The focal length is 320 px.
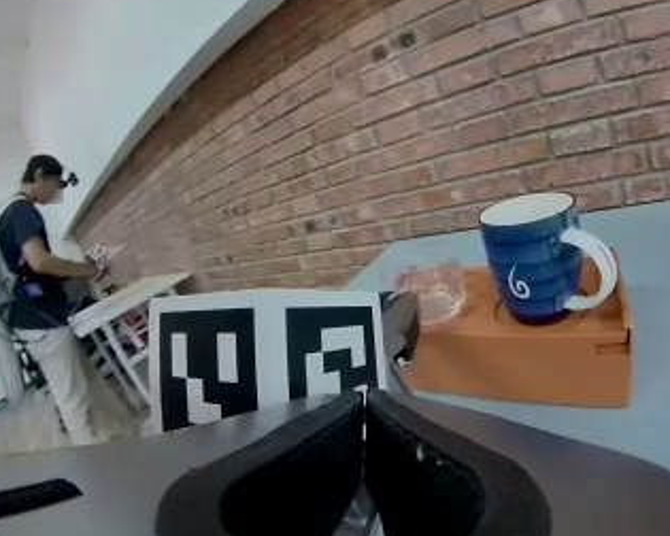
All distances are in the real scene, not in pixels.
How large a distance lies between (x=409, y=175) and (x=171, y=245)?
1391 mm

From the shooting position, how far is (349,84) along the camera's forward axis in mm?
679

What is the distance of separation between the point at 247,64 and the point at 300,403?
982 mm

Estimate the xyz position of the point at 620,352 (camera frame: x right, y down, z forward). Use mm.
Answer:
(196, 63, 174)

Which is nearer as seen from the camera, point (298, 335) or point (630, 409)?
point (298, 335)

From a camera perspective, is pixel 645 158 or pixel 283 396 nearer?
pixel 283 396

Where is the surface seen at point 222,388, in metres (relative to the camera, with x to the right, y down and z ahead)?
(-0.038, 0.040, 0.104)

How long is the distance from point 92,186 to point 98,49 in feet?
2.982

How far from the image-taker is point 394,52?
587 millimetres

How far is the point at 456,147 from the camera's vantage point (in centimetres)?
61.1

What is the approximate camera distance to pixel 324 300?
0.119m

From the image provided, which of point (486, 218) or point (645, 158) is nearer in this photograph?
point (486, 218)

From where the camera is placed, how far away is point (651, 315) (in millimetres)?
245

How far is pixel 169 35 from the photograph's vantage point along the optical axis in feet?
2.527

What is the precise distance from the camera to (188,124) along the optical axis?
1.102m

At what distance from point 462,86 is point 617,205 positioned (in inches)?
15.07

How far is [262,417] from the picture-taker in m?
0.095

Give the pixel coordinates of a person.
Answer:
(47,258)
